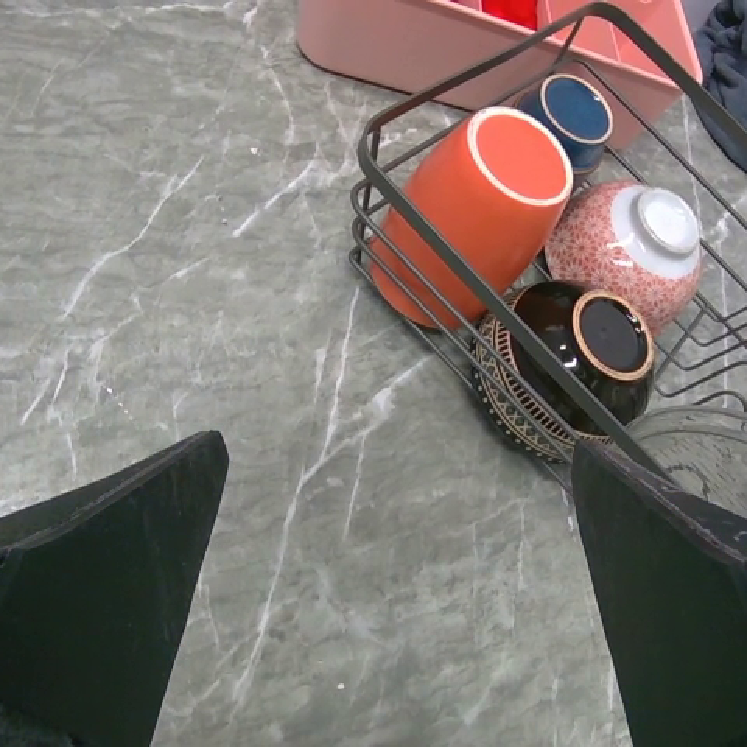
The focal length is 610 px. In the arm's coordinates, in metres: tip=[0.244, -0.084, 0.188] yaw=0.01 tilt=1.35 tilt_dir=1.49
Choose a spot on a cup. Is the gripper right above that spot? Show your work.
Cup: pixel (567, 105)
Where the gripper would land: (270, 557)
Offset right in the image: about 0.120 m
Offset up in the image: about 0.247 m
Image right, in the arm's axes = (cos(yaw), sin(yaw)) = (cos(0.01), sin(0.01)) = (1.000, 0.010)
Image up, in the arm's axes = (-sin(yaw), cos(yaw)) = (-0.010, 1.000)
Move = offset right * image right + offset up * image up = 0.120 * (1.000, 0.010) + 0.247 * (-0.010, 1.000) = (0.118, 0.248) m
Target = tip + move = (0.244, -0.084) + (0.118, 0.248) = (0.362, 0.164) m
Distance to move = sqrt(0.118^2 + 0.248^2) = 0.275 m
Lined up (within 0.02 m)? 0.275 >= 0.02, so no
